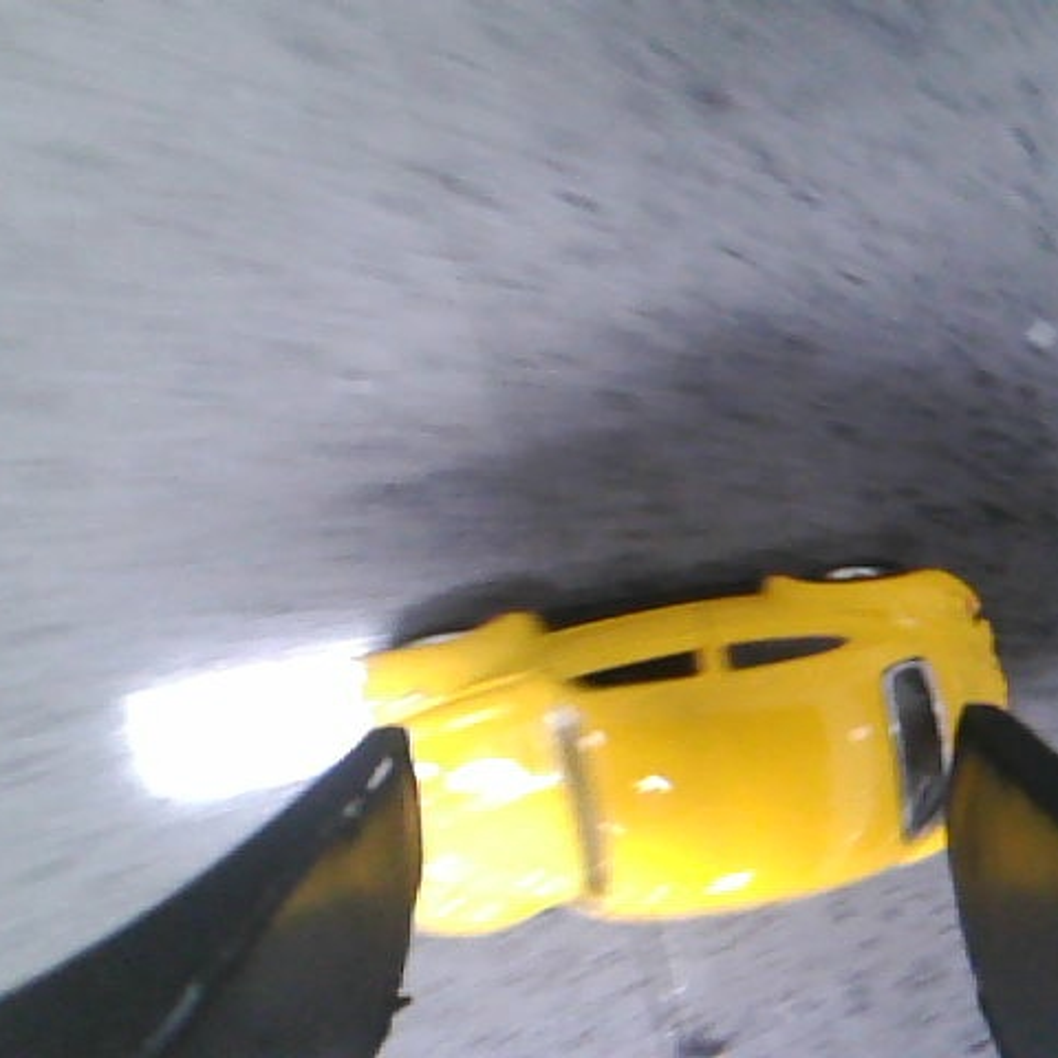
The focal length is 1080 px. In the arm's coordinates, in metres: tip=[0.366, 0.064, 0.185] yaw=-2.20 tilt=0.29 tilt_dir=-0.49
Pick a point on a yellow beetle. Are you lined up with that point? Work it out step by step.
Yellow beetle: at (737, 750)
Going straight down, the gripper lands at: (713, 728)
Gap right in the picture ≈ 0.003 m
Gap up in the picture ≈ -0.003 m
Picture right, in the arm's axes = (cos(yaw), sin(yaw)) = (cos(-2.20), sin(-2.20)) = (-0.589, -0.808)
Picture up, in the arm's axes = (-sin(yaw), cos(yaw)) = (0.808, -0.589)
Move = gap right × picture right + gap up × picture up = 0.003 × (-0.589, -0.808) + (-0.003) × (0.808, -0.589) = (-0.004, -0.001) m
Target = tip + move = (0.366, 0.064) + (-0.004, -0.001) = (0.362, 0.063) m
Length of the move = √((-0.004)² + (-0.001)²) = 0.004 m
Lined up (within 0.02 m)? 0.004 < 0.02, so yes
